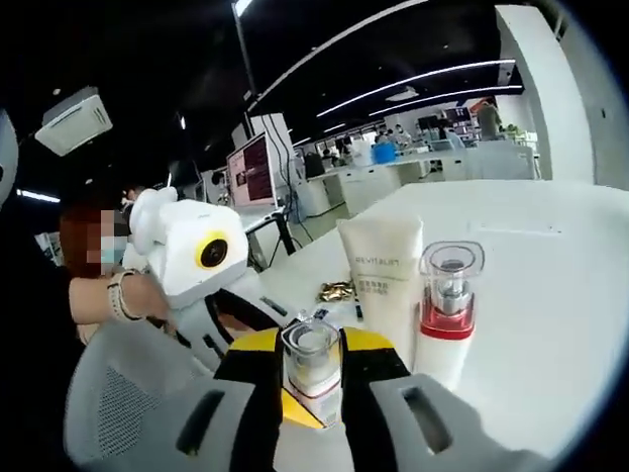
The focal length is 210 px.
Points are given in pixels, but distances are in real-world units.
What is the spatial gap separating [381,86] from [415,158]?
8.095 feet

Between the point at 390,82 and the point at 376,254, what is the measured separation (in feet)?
15.749

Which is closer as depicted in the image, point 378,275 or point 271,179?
point 378,275

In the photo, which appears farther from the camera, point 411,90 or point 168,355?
point 411,90

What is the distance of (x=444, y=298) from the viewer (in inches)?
3.91

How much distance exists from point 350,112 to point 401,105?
1277 mm

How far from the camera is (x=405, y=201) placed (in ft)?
2.577

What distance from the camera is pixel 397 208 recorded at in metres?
0.732

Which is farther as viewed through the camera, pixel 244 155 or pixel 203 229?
pixel 244 155

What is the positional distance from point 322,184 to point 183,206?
377.7 cm

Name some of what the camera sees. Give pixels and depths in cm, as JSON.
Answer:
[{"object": "white tube", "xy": [384, 280], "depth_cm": 13.2}, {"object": "taller red-collared pump bottle", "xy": [449, 308], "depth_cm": 9.8}]

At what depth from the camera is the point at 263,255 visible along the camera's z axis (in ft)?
6.805

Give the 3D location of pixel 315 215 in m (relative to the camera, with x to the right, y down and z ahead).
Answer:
(0.018, -0.363, 3.816)

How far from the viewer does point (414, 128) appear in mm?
4192

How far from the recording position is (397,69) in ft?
9.439

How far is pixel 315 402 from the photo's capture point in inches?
3.99

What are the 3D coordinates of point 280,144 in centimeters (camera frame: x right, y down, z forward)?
(-69.1, -185.3, 397.6)

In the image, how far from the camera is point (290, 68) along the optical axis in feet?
8.582
